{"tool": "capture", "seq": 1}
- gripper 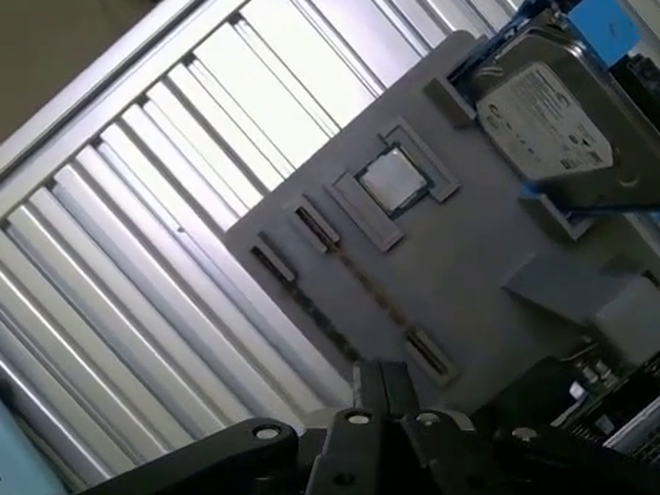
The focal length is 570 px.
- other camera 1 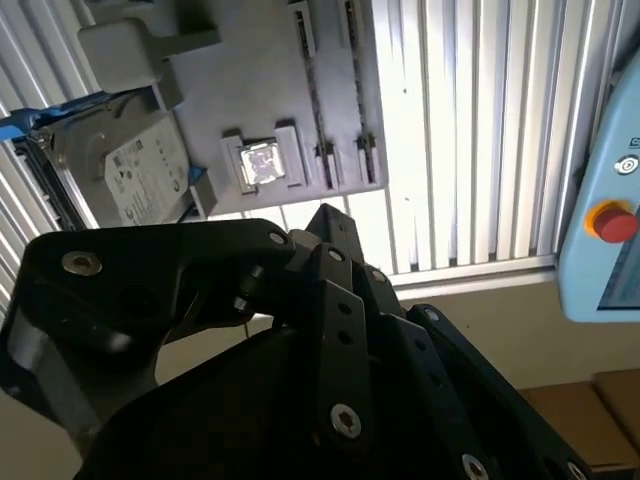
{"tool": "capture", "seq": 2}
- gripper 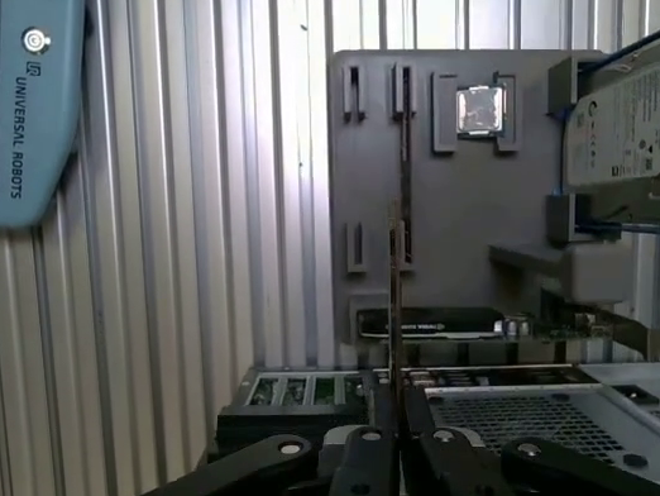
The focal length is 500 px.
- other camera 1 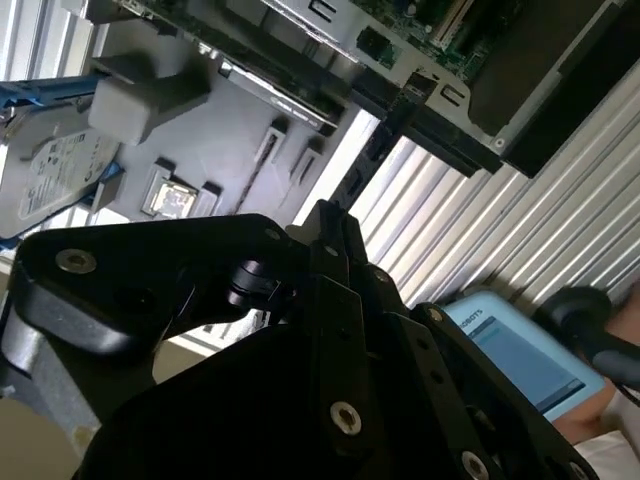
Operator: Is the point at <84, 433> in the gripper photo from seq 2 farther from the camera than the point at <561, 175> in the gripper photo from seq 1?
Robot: Yes.
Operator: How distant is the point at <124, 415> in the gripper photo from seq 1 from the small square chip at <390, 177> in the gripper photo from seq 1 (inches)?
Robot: 9.2 inches.
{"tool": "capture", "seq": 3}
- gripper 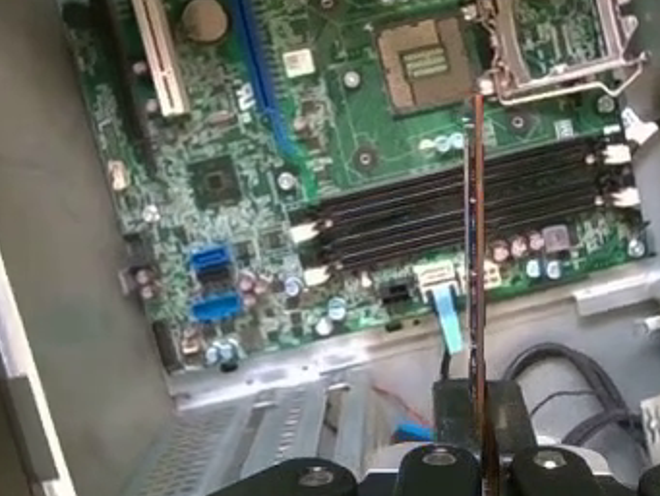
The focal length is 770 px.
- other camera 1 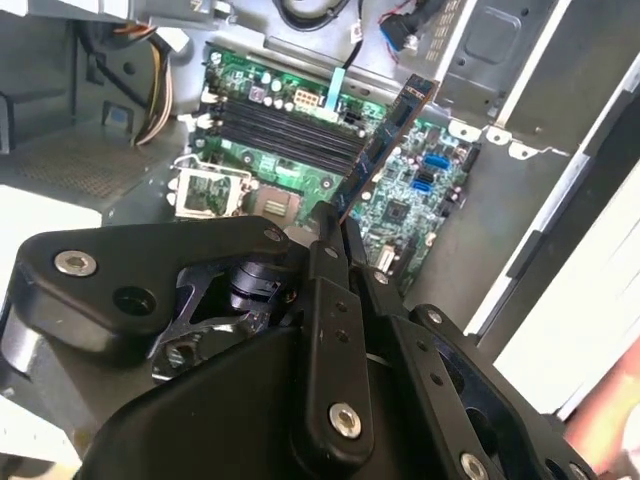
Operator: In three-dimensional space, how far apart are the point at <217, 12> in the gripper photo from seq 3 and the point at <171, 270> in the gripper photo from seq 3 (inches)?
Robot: 4.9 inches.
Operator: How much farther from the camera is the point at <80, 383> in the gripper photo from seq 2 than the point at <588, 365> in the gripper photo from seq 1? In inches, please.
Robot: 3.2 inches.
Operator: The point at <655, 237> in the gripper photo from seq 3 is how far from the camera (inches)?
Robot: 14.7 inches.
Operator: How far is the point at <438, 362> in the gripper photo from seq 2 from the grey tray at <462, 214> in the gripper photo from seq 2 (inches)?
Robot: 4.6 inches.
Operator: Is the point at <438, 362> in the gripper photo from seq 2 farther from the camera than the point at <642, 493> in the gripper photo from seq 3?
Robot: Yes.
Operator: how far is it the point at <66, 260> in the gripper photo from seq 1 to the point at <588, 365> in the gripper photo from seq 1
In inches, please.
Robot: 12.7 inches.
